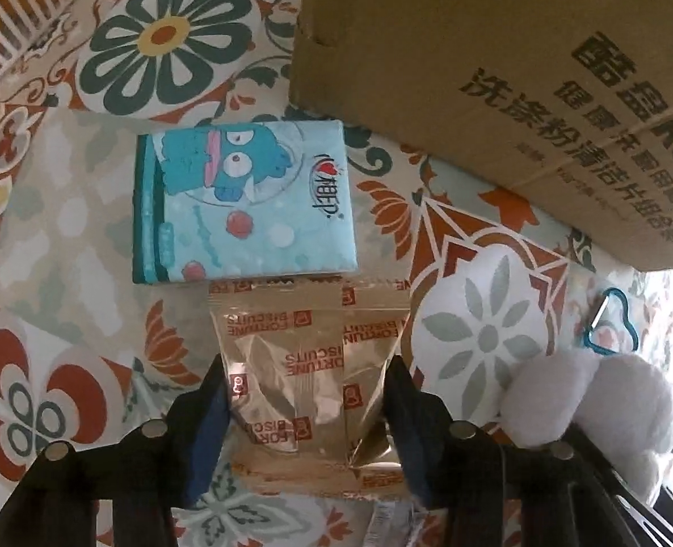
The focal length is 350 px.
distance from camera to the blue tissue pack located at (244, 202): 10 centimeters.
sensor-to-large brown cardboard box located at (539, 32) distance: 6 centimeters.
the spot at (28, 146) camera depth: 11 centimeters.
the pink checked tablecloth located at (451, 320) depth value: Not visible.
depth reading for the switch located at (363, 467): Not in frame.
